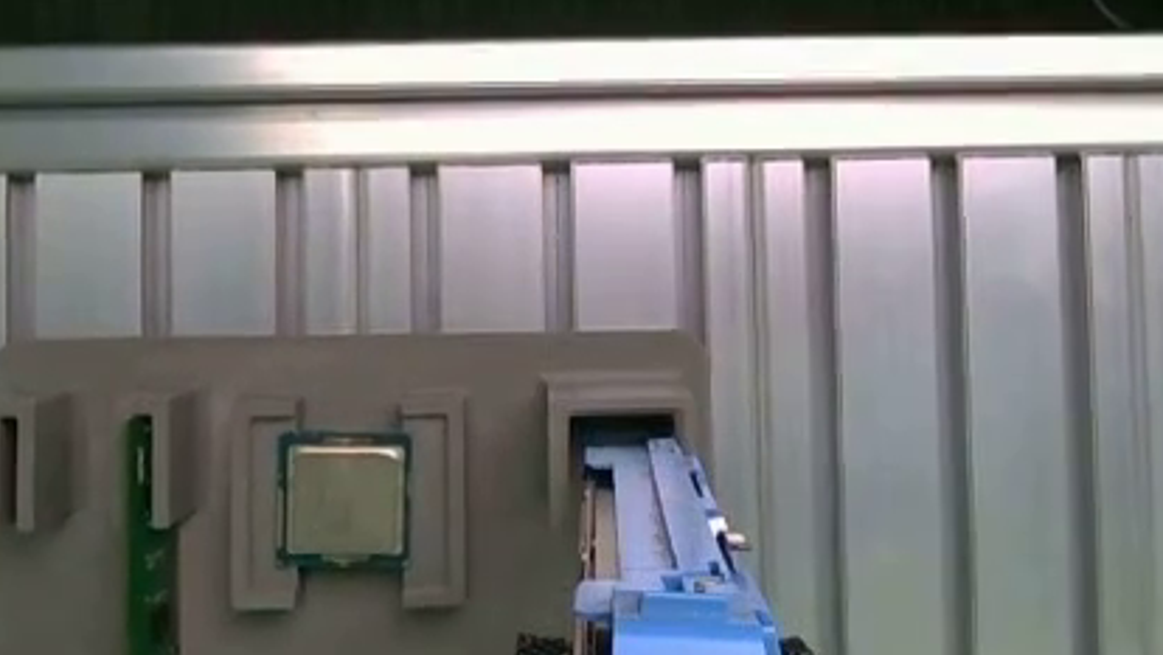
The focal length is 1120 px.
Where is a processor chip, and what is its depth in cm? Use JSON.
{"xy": [346, 496], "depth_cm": 30.8}
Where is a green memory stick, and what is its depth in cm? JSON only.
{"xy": [144, 617], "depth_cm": 29.7}
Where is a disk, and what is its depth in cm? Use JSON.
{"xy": [678, 645], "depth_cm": 13.0}
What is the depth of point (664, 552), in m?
0.184
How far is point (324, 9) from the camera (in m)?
1.143
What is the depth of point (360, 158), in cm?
33.2
